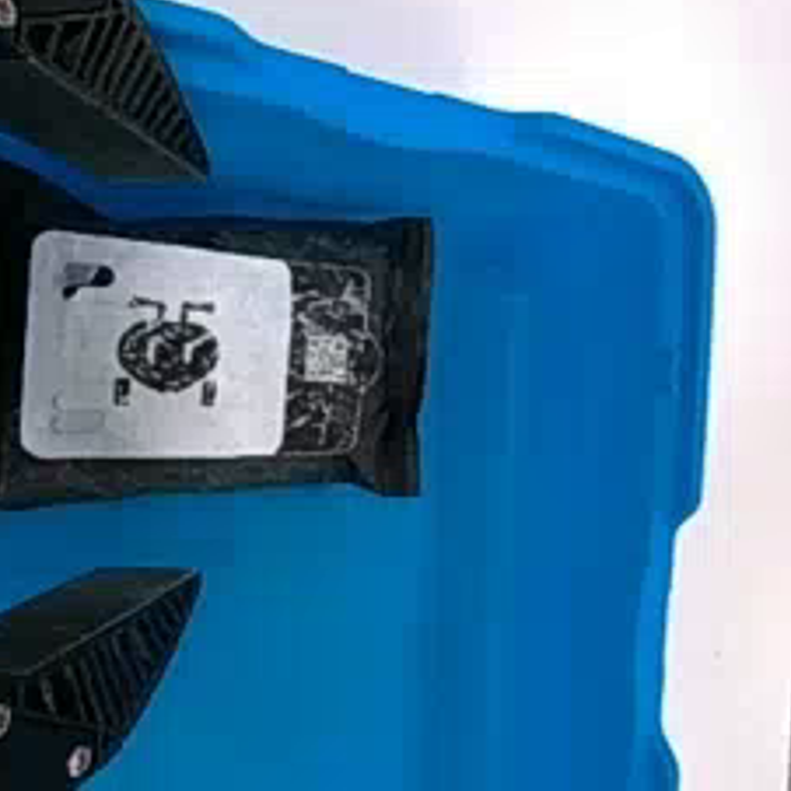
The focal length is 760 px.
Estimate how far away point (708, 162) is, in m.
0.37
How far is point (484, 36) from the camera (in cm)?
29.8
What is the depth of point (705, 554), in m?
0.37
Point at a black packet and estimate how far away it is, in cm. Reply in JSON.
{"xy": [187, 358], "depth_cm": 20.2}
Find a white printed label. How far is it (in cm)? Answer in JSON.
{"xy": [159, 320], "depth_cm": 19.7}
